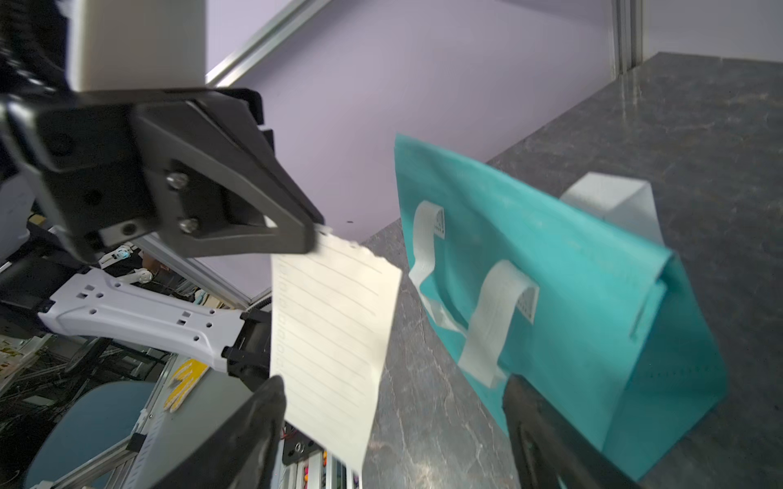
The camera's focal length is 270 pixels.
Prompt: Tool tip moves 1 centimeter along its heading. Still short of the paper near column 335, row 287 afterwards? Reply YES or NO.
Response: YES

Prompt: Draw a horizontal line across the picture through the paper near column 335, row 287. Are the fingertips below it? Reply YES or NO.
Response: YES

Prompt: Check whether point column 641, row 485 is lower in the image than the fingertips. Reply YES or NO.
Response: YES

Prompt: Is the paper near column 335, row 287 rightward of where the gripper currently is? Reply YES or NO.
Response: NO

